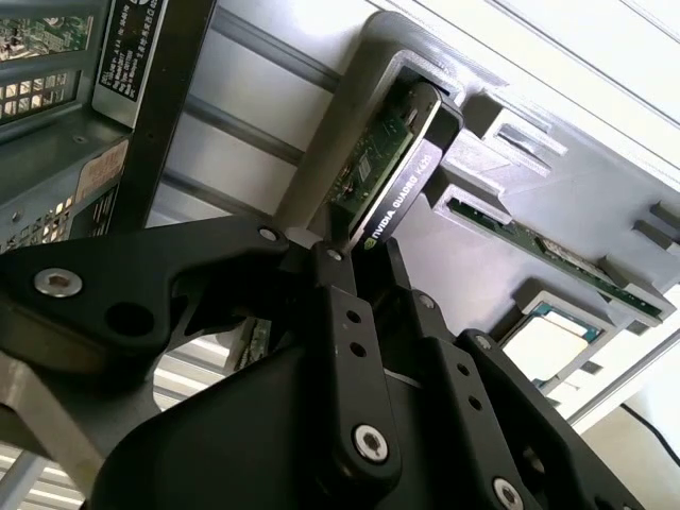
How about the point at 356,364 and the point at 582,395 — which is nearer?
the point at 356,364

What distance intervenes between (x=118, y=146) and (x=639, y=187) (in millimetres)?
243

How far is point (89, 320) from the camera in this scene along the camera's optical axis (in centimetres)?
6.3

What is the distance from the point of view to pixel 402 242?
22.5cm

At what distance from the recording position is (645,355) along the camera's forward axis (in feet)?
0.901

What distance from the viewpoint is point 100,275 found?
7.1 cm

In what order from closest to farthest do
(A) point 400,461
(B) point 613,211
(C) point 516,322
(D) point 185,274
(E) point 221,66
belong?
(A) point 400,461 → (D) point 185,274 → (E) point 221,66 → (B) point 613,211 → (C) point 516,322

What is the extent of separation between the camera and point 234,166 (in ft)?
0.689

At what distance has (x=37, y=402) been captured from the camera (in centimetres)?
6.2

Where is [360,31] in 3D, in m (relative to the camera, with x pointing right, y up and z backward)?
(0.009, 0.096, -0.179)

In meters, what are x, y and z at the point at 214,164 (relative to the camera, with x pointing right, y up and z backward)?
(-0.062, 0.045, -0.209)

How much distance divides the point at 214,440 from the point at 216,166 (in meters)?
0.172

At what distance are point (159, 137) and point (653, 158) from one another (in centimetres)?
23.6

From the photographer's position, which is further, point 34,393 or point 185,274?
point 185,274

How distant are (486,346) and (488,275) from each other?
0.129m

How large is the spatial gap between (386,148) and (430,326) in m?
0.063

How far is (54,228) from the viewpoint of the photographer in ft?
0.489

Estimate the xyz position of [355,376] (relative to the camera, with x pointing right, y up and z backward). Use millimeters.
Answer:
(3, -21, -74)

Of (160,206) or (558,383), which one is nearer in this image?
(160,206)

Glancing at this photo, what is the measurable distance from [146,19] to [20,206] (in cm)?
8.8

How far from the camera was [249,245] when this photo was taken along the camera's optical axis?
105 millimetres

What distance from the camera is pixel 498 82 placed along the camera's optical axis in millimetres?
187

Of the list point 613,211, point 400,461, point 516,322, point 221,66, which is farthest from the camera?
point 516,322
